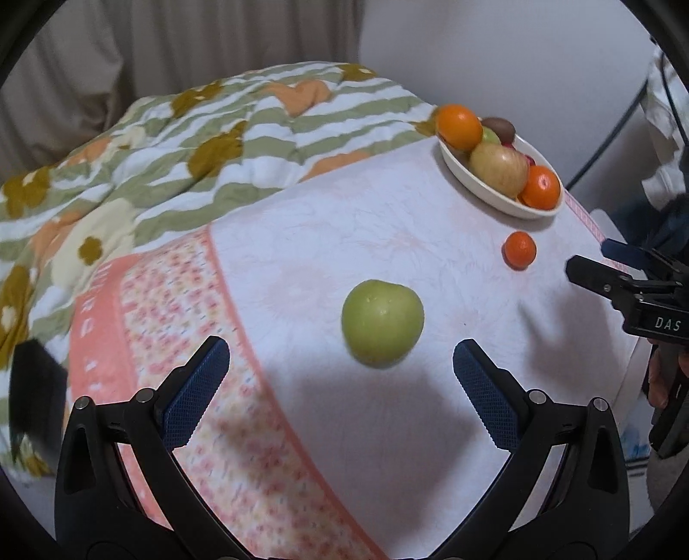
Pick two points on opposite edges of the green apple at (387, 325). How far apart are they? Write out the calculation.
True size: about 5.1 cm
Opposite edges: (340, 316), (421, 333)
Size in the image = sqrt((421 - 340)^2 + (333 - 316)^2) = 83 px
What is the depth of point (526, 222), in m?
0.261
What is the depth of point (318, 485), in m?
0.130
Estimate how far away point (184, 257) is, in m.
0.210
